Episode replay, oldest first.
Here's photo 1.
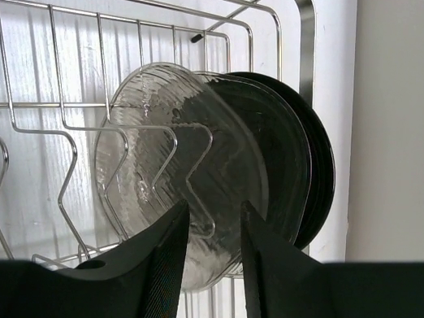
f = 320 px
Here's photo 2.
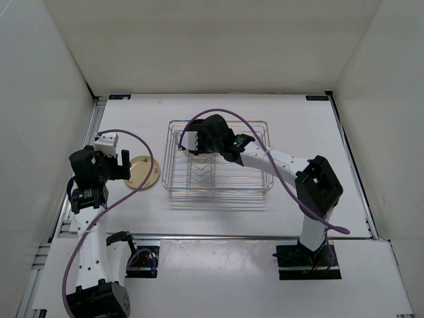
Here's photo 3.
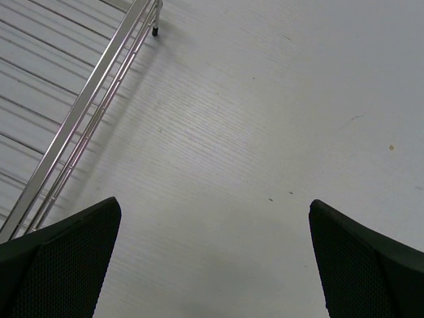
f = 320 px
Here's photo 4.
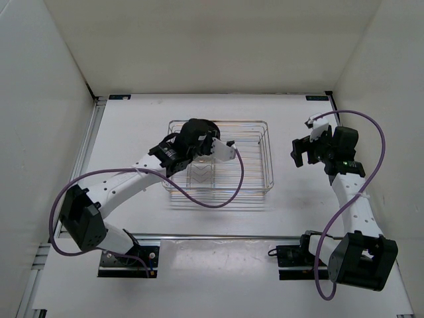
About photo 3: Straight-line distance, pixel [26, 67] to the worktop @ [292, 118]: 26.8 centimeters.
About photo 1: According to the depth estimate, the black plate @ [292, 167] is 19.7 centimeters from the camera.
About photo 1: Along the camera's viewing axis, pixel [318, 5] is 40.9 centimeters out.
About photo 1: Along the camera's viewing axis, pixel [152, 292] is 7.3 centimeters out.
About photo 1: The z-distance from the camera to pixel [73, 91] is 24.6 centimeters.
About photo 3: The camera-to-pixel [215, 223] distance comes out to 30.5 centimeters.
